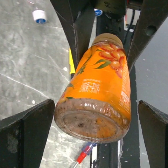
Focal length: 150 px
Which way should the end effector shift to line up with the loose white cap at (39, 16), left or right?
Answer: left
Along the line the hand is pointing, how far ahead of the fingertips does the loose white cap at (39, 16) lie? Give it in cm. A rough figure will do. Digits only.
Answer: 28
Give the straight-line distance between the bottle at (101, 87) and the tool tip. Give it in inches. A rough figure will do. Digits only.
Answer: 2
